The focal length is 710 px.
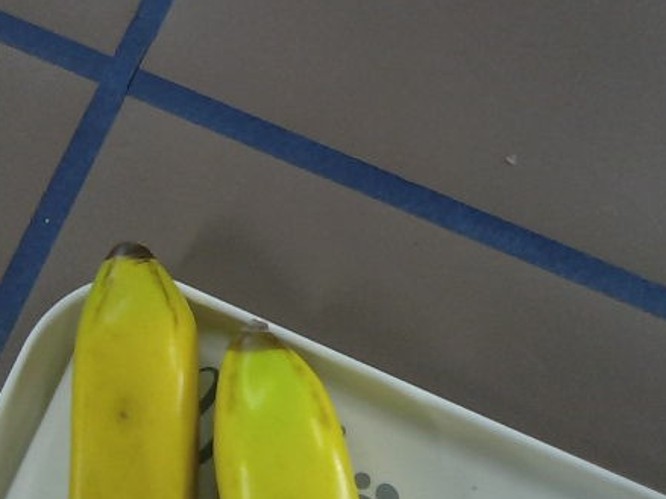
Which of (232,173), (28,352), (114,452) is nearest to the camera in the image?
(114,452)

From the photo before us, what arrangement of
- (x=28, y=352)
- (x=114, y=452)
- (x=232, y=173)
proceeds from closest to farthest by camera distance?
(x=114, y=452), (x=28, y=352), (x=232, y=173)

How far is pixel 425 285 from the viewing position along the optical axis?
22.1 cm

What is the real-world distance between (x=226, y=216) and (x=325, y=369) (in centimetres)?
5.7

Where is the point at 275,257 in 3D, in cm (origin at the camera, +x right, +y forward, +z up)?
(-1.8, 22.0, -0.2)

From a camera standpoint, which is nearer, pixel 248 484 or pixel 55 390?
pixel 248 484

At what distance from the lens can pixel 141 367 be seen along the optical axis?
174mm

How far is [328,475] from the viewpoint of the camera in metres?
0.178

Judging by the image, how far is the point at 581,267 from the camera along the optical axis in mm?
225

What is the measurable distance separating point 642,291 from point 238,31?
15.3cm

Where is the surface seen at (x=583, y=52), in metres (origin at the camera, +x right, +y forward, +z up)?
(0.082, 0.234, 0.065)

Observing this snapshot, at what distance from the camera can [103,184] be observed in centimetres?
22.1

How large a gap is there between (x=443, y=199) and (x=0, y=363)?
0.146 m

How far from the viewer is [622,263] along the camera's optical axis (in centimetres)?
22.5

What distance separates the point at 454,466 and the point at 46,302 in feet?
0.438

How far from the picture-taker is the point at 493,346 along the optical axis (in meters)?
0.220

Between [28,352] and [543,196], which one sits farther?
[543,196]

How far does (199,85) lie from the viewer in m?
0.227

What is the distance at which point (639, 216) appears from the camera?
0.227 m

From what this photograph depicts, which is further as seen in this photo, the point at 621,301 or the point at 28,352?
the point at 621,301

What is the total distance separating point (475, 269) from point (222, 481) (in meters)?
0.100

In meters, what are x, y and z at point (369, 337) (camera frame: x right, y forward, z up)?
(0.011, 0.218, -0.027)

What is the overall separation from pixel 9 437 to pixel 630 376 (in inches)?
7.31
